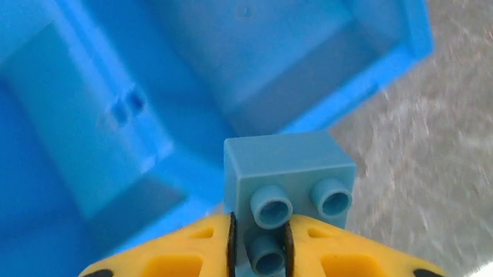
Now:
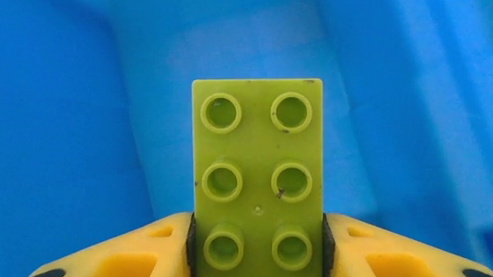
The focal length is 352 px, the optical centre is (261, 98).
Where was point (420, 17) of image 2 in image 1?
[62, 21]
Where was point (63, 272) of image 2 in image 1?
on the gripper
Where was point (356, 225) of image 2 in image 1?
on the gripper
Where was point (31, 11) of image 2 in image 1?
out of view
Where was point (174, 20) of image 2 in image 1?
[42, 63]
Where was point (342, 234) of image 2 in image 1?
on the gripper
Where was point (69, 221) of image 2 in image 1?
out of view
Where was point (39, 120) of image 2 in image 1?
out of view
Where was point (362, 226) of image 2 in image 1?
on the gripper
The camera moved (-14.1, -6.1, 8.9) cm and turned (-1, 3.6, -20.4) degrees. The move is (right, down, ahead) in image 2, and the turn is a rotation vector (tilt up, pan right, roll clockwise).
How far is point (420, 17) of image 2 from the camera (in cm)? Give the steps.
Same point in image 1: (62, 21)
Lens distortion: small
Without the rotation = (62, 21) rotated by (1, -3.6, 20.4) degrees = (74, -60)
Parallax in x = 74 - 420 = -346 px
Pixels from centre = 74 - 261 = -187 px
Depth = (focal length * move right - pixels from centre * move ahead) / parallax = (352 * (-14.1) - (-187) * 8.9) / (-346) = (-4963.2 - (-1664.3)) / (-346) = -3298.9 / (-346) = 9.5 cm
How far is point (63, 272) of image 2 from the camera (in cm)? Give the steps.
Same point in image 1: it moves with the camera, so can't triangulate
Estimated depth: about 6.2 cm
